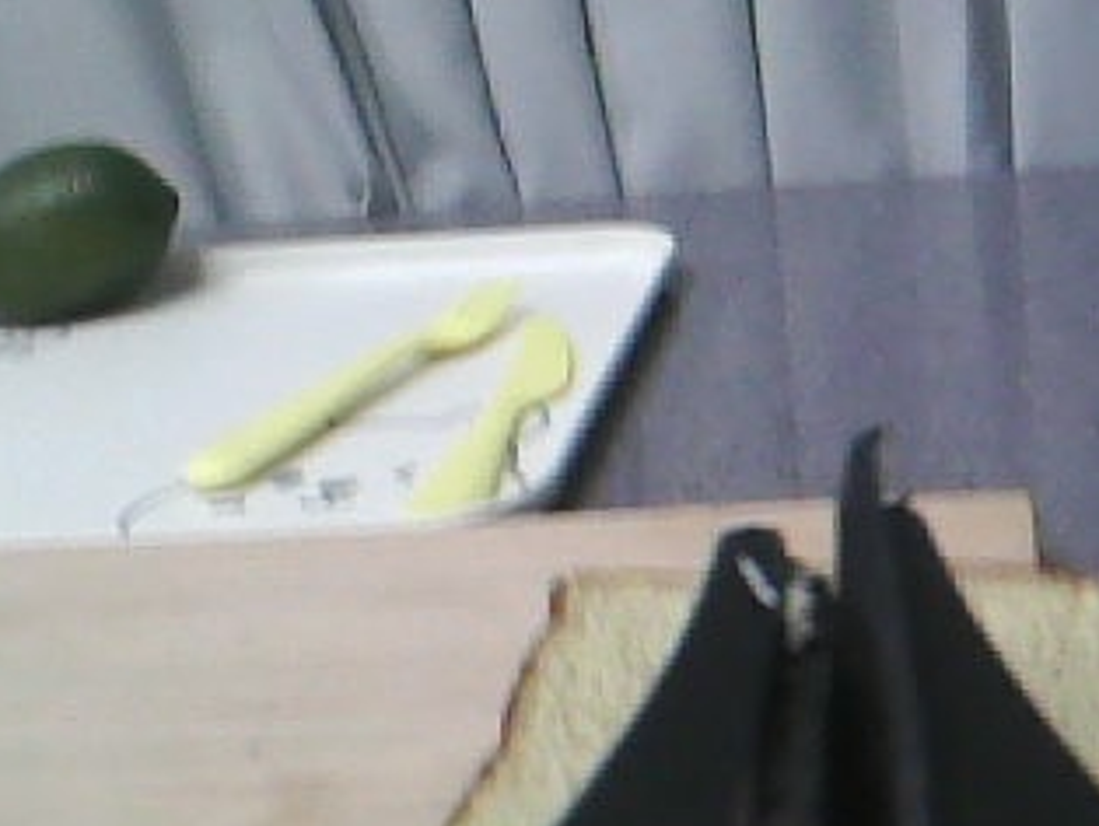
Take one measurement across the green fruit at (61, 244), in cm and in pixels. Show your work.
Physical size ≈ 6.8 cm
Edge pixels: (61, 145), (61, 320)
Apparent size = 320 - 145 = 175 px
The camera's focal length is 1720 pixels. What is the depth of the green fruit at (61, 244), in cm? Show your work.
Depth = focal length * physical size / apparent size = 1720 * 6.8 / 175 = 66.8 cm
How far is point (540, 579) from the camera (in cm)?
40.0
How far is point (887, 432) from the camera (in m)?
0.51
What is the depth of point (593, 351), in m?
0.58
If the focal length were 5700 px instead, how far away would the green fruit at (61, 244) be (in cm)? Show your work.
Depth = focal length * physical size / apparent size = 5700 * 6.8 / 175 = 221.5 cm
